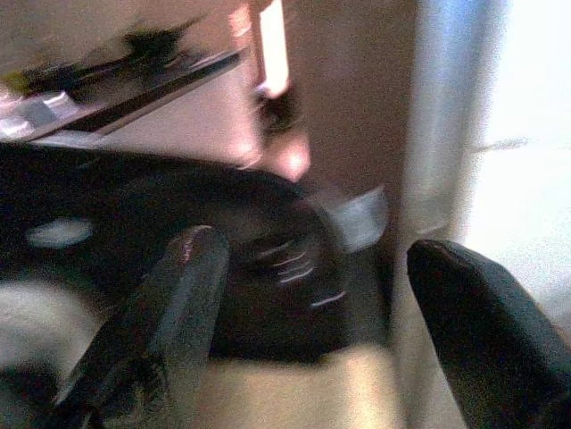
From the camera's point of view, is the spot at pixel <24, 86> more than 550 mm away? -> yes
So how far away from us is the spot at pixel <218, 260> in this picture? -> 91 mm
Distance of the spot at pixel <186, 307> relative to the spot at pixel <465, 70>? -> 278 mm
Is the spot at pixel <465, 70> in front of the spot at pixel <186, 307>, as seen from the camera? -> no
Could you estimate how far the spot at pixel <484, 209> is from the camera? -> 345 mm
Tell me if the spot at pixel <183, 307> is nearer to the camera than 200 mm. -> yes
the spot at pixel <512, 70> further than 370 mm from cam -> no
